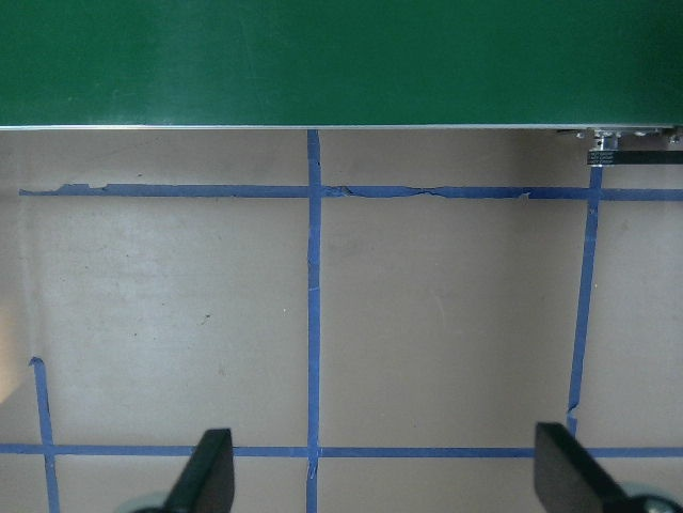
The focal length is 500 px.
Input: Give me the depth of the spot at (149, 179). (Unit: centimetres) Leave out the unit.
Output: 41.8
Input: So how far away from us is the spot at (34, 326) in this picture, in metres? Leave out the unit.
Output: 0.439
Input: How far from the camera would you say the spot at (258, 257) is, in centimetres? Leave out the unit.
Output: 43.0
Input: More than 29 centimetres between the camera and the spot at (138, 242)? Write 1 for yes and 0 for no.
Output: 1
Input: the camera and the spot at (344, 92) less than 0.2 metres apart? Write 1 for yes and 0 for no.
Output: 0
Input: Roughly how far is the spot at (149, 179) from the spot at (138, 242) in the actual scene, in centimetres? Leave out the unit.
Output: 5.5
